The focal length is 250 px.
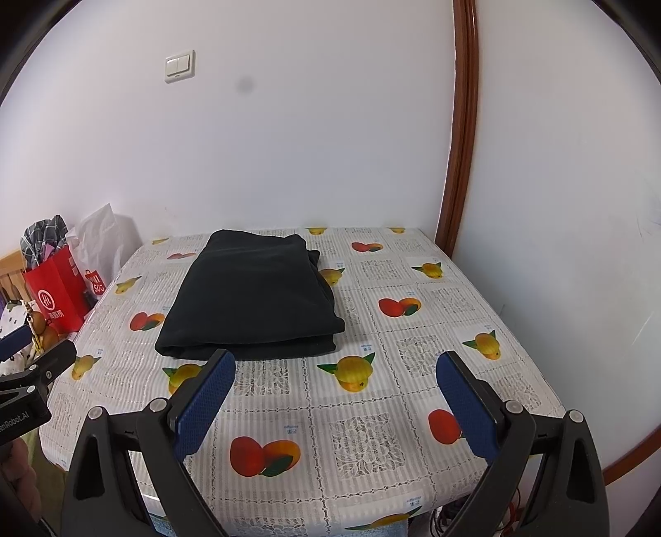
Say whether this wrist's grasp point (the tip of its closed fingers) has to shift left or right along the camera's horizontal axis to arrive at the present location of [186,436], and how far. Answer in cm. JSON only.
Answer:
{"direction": "left", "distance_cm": 5.2}

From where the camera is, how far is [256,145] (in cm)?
58.2

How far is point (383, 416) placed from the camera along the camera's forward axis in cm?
28.1

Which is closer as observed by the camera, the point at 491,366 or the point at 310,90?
the point at 491,366

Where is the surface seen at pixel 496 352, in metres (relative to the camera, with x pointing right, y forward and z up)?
(0.281, 0.360, -0.127)

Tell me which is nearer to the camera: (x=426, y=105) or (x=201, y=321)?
(x=201, y=321)

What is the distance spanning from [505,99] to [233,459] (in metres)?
0.890

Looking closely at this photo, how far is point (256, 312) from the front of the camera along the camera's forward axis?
358 millimetres

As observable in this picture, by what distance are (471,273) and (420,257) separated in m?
0.222

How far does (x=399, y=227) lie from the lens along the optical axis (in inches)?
30.87

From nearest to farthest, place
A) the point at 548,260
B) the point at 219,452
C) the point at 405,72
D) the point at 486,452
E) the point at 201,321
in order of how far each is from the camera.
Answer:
the point at 486,452 → the point at 219,452 → the point at 201,321 → the point at 548,260 → the point at 405,72

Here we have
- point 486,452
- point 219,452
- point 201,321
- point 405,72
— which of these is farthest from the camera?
point 405,72

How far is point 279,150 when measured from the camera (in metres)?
0.600

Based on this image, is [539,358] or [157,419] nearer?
[157,419]

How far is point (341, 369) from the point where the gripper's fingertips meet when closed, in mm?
232

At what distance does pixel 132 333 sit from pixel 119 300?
131 millimetres

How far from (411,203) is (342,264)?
13.73 inches

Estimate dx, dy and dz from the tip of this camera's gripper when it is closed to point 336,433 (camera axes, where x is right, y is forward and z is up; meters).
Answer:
(0.003, 0.132, -0.145)

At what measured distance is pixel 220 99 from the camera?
485 millimetres

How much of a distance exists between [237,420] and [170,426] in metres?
0.238

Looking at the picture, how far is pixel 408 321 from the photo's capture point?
0.431 m

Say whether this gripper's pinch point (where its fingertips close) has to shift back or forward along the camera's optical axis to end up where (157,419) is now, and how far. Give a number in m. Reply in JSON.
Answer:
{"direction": "back", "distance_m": 0.068}

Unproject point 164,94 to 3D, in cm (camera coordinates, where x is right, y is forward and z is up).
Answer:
(-44.4, 42.1, 48.4)

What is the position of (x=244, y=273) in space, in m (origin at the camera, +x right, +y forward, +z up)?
(-0.155, 0.425, 0.009)

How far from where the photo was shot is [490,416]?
0.066 meters

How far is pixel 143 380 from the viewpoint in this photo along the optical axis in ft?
0.866

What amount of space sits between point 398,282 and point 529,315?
13.93 inches
